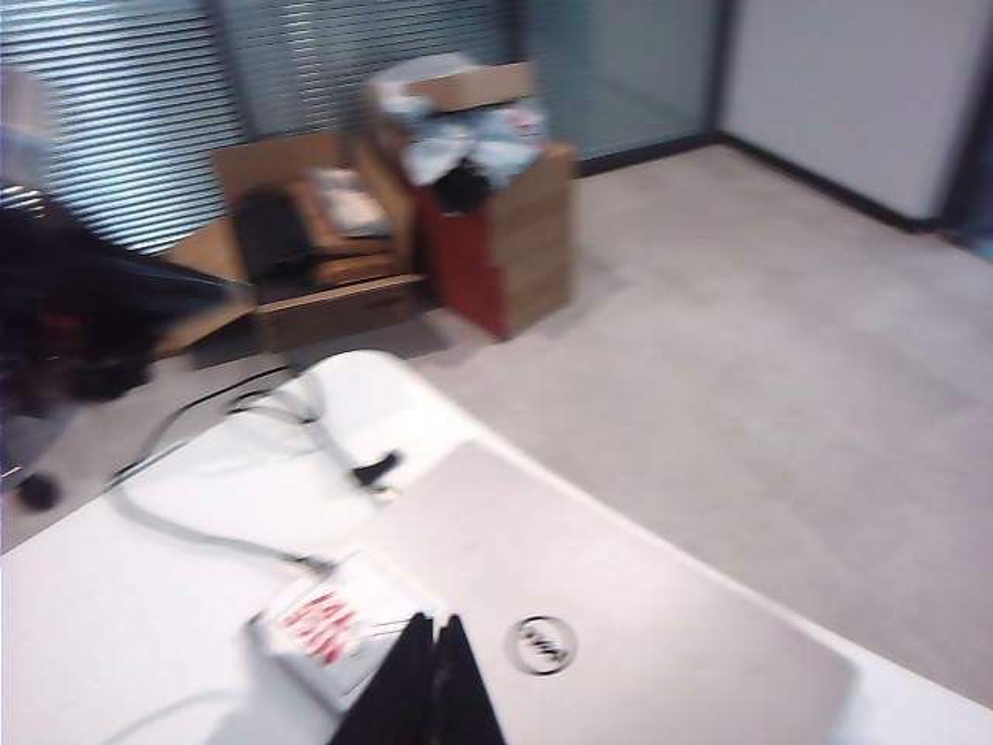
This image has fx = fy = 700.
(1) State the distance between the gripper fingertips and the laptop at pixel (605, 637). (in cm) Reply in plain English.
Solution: Right now, the laptop at pixel (605, 637) is 38.8 centimetres from the gripper tips.
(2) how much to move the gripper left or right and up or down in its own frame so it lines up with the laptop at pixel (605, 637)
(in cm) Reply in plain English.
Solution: The alignment correction needed for the laptop at pixel (605, 637) in the gripper frame is 6.8 centimetres to the right and 30.1 centimetres down.
